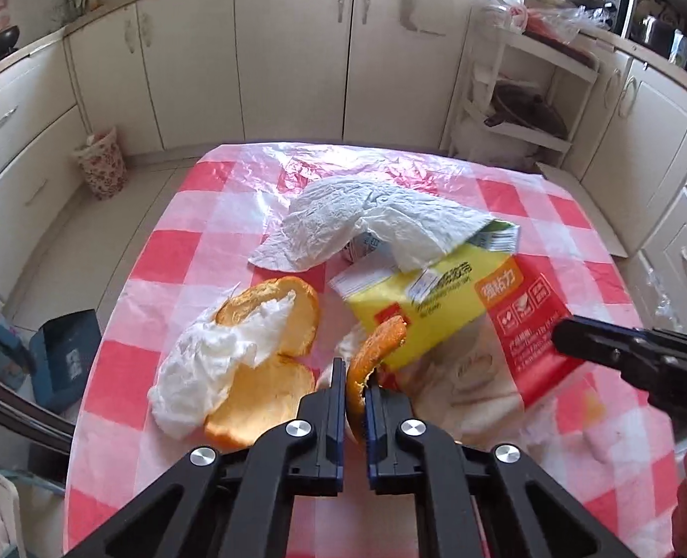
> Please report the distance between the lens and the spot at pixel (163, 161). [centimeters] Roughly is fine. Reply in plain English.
The depth of the spot at pixel (163, 161) is 108 cm.
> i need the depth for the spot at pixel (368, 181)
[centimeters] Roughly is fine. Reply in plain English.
The estimated depth of the spot at pixel (368, 181) from the camera is 22 cm.
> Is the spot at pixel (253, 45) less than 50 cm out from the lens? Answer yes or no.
no
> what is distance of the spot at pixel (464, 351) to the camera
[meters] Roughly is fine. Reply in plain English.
Looking through the camera, the spot at pixel (464, 351) is about 0.14 m away.
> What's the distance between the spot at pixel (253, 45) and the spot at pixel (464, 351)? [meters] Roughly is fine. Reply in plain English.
Measured point to point, the spot at pixel (253, 45) and the spot at pixel (464, 351) are 1.06 m apart.
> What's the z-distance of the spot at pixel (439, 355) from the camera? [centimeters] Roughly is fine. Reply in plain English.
Relative to the camera, the spot at pixel (439, 355) sits at a depth of 14 cm.
